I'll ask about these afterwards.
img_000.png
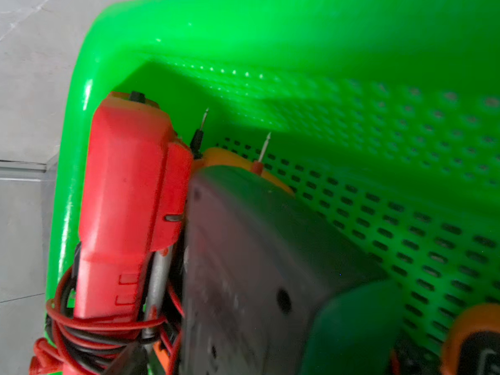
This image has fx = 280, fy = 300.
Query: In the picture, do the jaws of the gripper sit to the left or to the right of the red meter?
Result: Right.
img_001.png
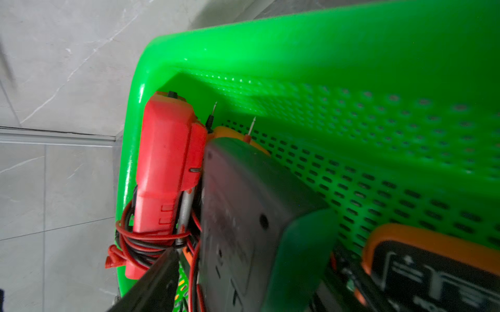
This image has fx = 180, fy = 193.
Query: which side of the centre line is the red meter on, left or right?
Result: Left.
